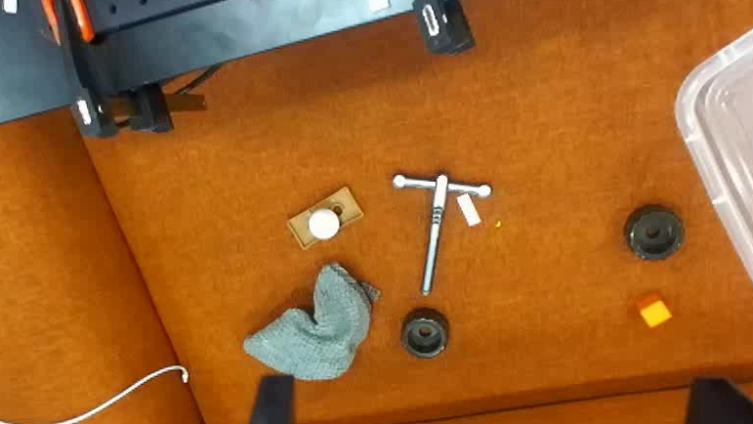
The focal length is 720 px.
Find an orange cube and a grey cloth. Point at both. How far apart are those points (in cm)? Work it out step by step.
Orange cube: pixel (654, 311), depth ~ 83.6 cm
Grey cloth: pixel (318, 327), depth ~ 89.1 cm
Difference across the image ~ 39.6 cm
Depth difference = 89.1 - 83.6 = 5.5 cm
Distance = sqrt(difference across the image**2 + depth difference**2) = sqrt(39.6**2 + 5.5**2) = 40.0 cm
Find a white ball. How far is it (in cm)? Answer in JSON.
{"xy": [324, 223], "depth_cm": 85.1}
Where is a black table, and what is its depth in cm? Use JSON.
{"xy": [282, 39], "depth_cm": 52.7}
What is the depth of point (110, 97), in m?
0.578
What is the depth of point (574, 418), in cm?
89.2
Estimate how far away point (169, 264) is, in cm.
93.6
